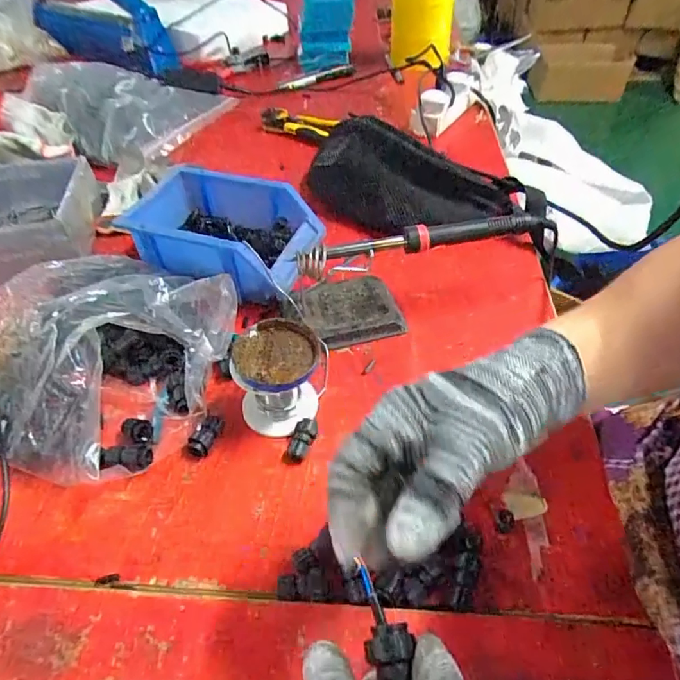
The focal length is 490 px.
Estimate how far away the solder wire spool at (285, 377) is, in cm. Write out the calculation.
Edge pixels: (278, 317), (278, 438)
True span ≈ 9.9 cm
Span in the image = 438 - 317 = 121 px
Distance from the camera = focal length × true span / span in the image = 490 × 9.9 / 121 = 40.1 cm
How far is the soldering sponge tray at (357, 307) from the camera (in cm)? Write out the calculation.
Edge pixels: (303, 321), (395, 300)
True span ≈ 9.5 cm
Span in the image = √((395 - 303)² + (321 - 300)²) = 94 px
Distance from the camera = focal length × true span / span in the image = 490 × 9.5 / 94 = 49.5 cm
